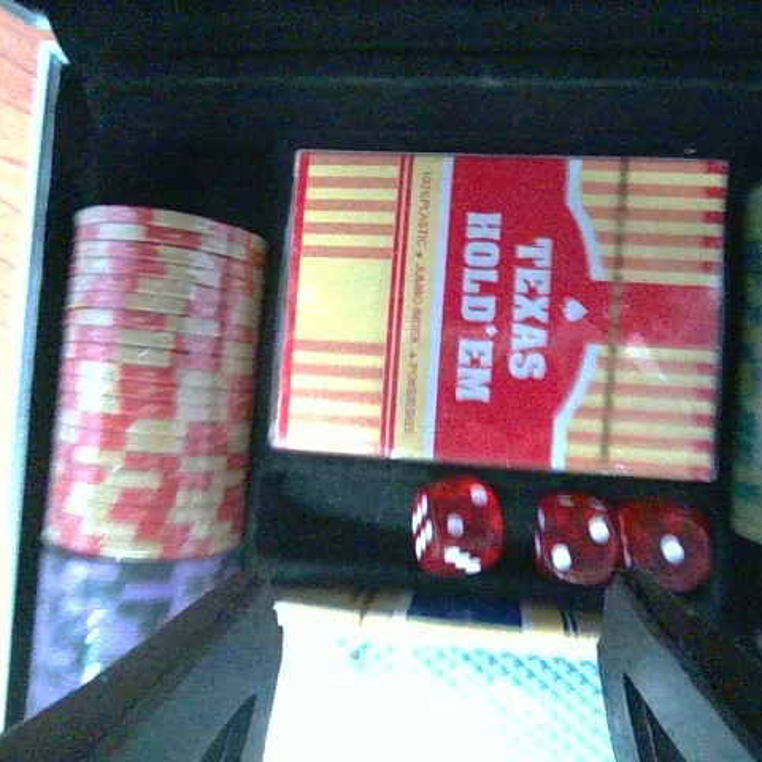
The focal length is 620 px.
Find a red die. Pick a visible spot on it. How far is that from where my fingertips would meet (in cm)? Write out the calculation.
Where the fingertips would meet: at (437, 600), depth ≈ 9.5 cm
Red die: at (456, 511), depth ≈ 13.3 cm
Ahead = object depth - fingertip depth = 13.3 - 9.5 = 3.8 cm
Right of the fingertips ≈ 0.4 cm
Down from the fingertips ≈ -0.6 cm
Straight-line distance = √(ahead² + right² + down²) = √(3.8² + 0.4² + (-0.6)²) = 3.9 cm
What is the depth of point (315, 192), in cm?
13.5
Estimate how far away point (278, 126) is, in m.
0.134
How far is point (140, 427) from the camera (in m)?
0.118
